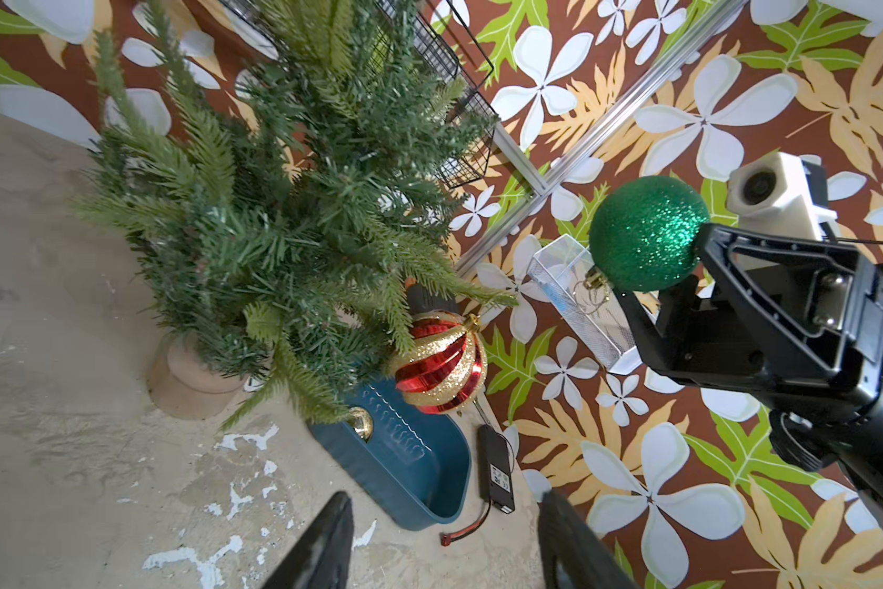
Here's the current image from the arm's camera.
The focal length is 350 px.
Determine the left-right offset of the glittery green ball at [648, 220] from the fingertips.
97 millimeters right
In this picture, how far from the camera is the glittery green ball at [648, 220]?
about 171 millimeters
